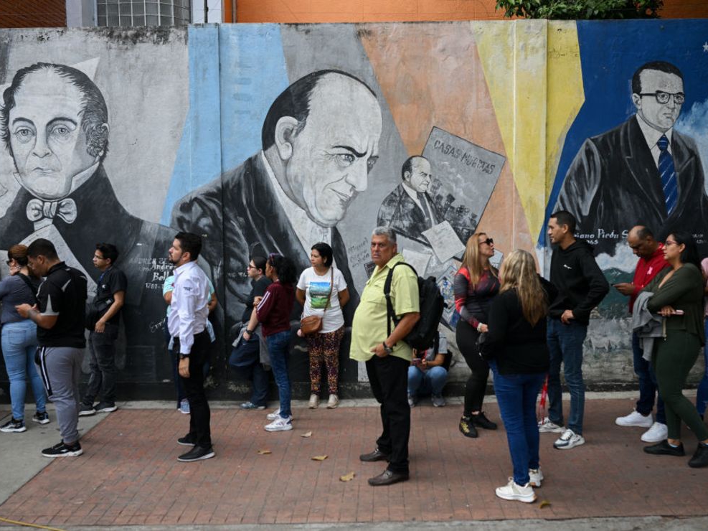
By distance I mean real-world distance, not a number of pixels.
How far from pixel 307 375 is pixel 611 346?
3.64m

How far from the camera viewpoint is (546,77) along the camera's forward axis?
8.68 meters

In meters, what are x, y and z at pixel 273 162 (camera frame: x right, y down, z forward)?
(-0.94, -1.21, 8.74)

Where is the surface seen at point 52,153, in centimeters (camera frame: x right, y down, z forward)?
(-358, -133, 881)

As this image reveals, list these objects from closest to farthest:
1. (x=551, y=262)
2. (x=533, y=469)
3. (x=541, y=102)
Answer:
(x=533, y=469)
(x=551, y=262)
(x=541, y=102)

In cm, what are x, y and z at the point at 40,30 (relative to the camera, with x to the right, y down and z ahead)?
(-369, -277, 873)

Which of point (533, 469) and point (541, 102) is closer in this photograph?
point (533, 469)

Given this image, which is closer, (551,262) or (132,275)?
(551,262)

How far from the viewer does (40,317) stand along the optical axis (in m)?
6.77

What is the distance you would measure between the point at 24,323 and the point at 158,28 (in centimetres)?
369

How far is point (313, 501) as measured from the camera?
593cm

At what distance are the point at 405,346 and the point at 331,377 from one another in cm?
268

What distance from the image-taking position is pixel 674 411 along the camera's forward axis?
21.5 feet

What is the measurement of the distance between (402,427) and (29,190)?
18.1 feet

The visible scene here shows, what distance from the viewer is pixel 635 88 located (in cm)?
871

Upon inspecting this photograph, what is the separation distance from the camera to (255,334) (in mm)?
8484

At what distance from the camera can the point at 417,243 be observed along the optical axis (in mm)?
8825

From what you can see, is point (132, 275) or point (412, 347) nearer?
point (412, 347)

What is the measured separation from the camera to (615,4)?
984cm

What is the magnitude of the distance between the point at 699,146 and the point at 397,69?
3630 millimetres

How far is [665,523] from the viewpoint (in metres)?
5.46

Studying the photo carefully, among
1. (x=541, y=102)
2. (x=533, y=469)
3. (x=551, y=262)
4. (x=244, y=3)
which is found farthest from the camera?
(x=244, y=3)

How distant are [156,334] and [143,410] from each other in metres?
0.91
